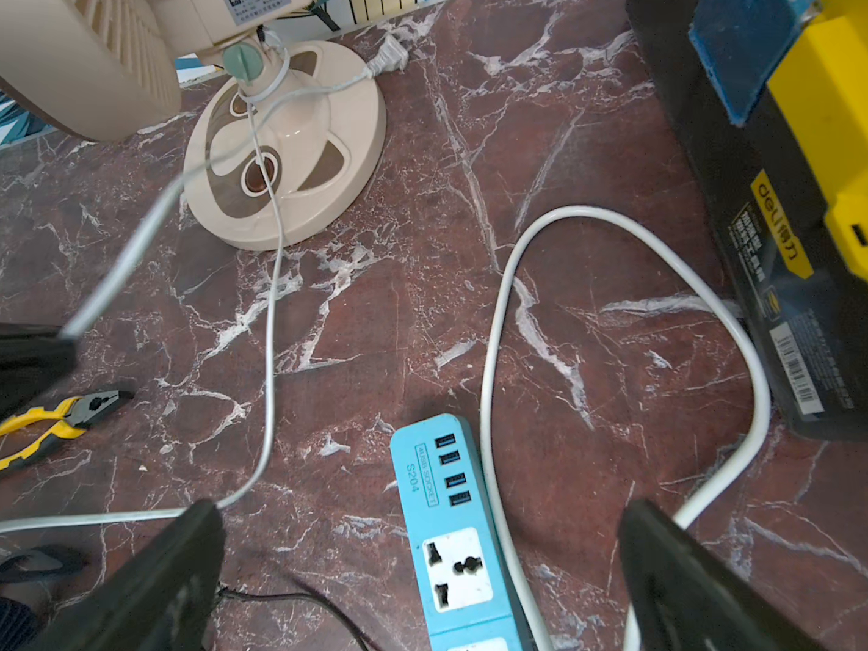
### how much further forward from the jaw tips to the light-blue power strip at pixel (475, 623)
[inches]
2.4 inches

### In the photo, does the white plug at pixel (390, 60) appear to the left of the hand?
Yes

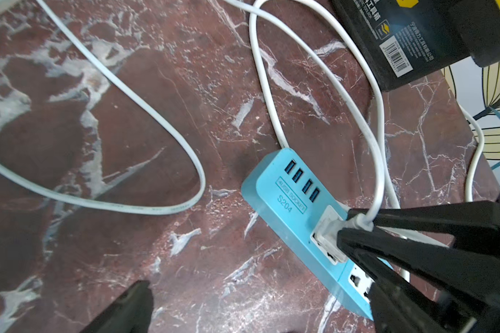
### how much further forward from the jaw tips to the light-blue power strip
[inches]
3.8 inches

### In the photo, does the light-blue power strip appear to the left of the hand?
No

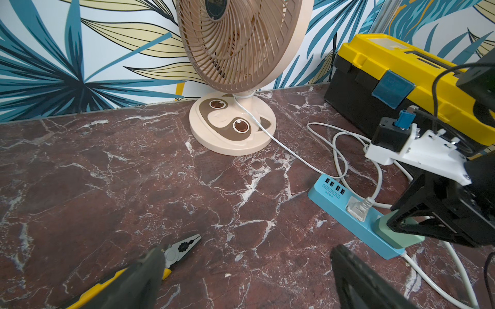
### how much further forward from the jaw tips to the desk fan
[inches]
8.8 inches

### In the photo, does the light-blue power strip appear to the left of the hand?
No

